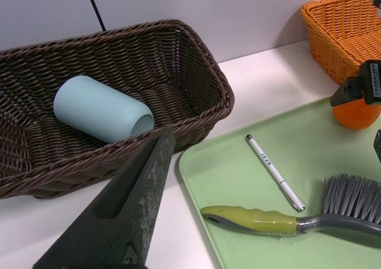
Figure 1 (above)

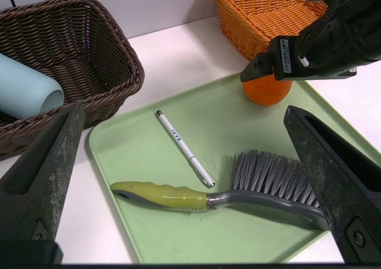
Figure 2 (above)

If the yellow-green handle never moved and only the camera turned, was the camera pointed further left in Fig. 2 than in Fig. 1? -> no
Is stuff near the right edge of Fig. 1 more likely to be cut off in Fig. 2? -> no
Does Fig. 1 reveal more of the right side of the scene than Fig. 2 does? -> no
